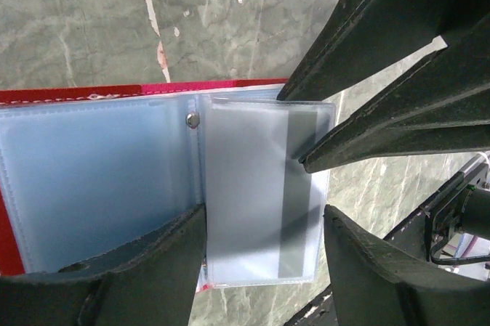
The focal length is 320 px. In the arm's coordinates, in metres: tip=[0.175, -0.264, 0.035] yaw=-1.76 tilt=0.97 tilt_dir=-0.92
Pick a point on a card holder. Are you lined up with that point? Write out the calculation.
Card holder: at (109, 164)
Going straight down, the gripper lands at: (264, 210)
Offset right in the picture ≈ -0.060 m
Offset up in the picture ≈ 0.026 m
Picture right, in the arm's axes = (cos(yaw), sin(yaw)) = (cos(-1.76), sin(-1.76)) = (-0.188, -0.982)
Picture up, in the arm's axes = (-sin(yaw), cos(yaw)) = (0.982, -0.188)
Move = offset right * picture right + offset up * picture up = -0.060 * (-0.188, -0.982) + 0.026 * (0.982, -0.188) = (0.037, 0.054) m
New position = tip + move = (0.175, -0.264) + (0.037, 0.054) = (0.212, -0.210) m
Length of the move = sqrt(0.037^2 + 0.054^2) = 0.065 m
Lined up (within 0.02 m)? 0.065 >= 0.02, so no
